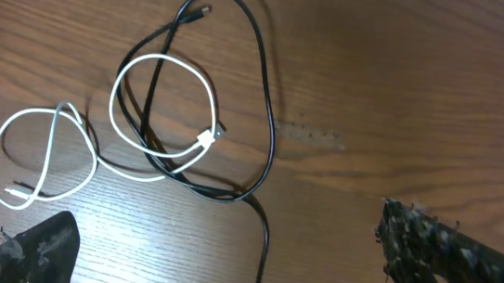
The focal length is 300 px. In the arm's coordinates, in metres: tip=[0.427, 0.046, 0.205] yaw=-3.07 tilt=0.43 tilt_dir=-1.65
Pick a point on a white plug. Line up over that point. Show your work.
White plug: pixel (207, 136)
Where the gripper would land: (206, 162)
Offset right in the image ≈ 0.000 m
Offset up in the image ≈ 0.026 m
Image right, in the arm's axes = (cos(yaw), sin(yaw)) = (cos(-3.07), sin(-3.07)) = (-0.997, -0.072)
Image up, in the arm's axes = (-sin(yaw), cos(yaw)) = (0.072, -0.997)
Move = offset right × image right + offset up × image up = 0.000 × (-0.997, -0.072) + 0.026 × (0.072, -0.997) = (0.002, -0.026) m
Goal = tip + move = (0.427, 0.046) + (0.002, -0.026) = (0.429, 0.020) m
Distance to move = √(0.002² + (-0.026)²) = 0.026 m
Lined up already (within 0.02 m)? 0.026 ≥ 0.02, so no
